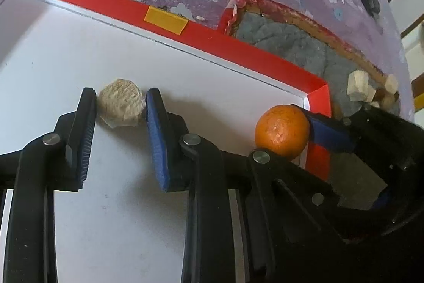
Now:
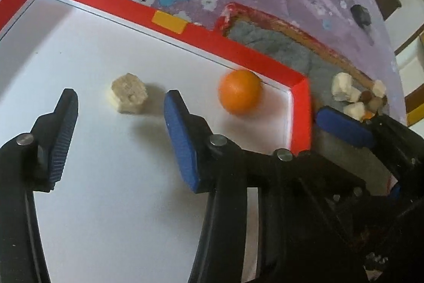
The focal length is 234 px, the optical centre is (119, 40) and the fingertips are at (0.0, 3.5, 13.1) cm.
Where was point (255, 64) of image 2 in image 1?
[267, 67]
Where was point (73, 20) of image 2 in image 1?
[50, 20]
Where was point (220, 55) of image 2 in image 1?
[227, 58]
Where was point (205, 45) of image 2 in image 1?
[209, 47]
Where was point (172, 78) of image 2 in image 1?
[173, 83]
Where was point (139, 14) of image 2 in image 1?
[128, 12]
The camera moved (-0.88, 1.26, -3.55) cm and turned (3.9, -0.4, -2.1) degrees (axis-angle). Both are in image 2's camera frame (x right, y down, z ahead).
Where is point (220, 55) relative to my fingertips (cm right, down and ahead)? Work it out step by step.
Same point in image 1: (227, 58)
Lens distortion: large, but it mostly cancels out here
Corrected for the turn = (227, 58) rotated by (-3.9, 0.4, 2.1) degrees = (229, 78)
Disparity in y = 78 - 55 = 23 px
Pixels from centre = 78 - 40 = 38 px
Depth = (focal length * move down - pixels from centre * move ahead) / disparity = (234 * 1.26 - 38 * (-3.55)) / 23 = (294.84 - (-134.9)) / 23 = 429.74 / 23 = 18.7 cm
Right of the camera: about 8.6 cm
Down from the camera: about 1.2 cm
Offset = (right, down, depth) - fingertips = (8.6, 1.2, 18.7) - (0.0, 3.5, 13.1) = (8.6, -2.3, 5.6) cm
Would closing now pinch that exact spot? no
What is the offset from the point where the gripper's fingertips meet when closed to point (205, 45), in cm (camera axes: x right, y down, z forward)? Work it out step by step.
Same point in image 1: (209, 47)
Lens distortion: small
Corrected for the turn = (209, 47) rotated by (-3.9, 0.4, 2.1) degrees = (211, 66)
Disparity in y = 66 - 45 = 21 px
Pixels from centre = 66 - 40 = 26 px
Depth = (focal length * move down - pixels from centre * move ahead) / disparity = (234 * 1.26 - 26 * (-3.55)) / 21 = (294.84 - (-92.3)) / 21 = 387.14 / 21 = 18.4 cm
Right of the camera: about 7.0 cm
Down from the camera: about 0.4 cm
Offset = (right, down, depth) - fingertips = (7.0, 0.4, 18.4) - (0.0, 3.5, 13.1) = (7.0, -3.1, 5.3) cm
Would closing now pinch that exact spot? no
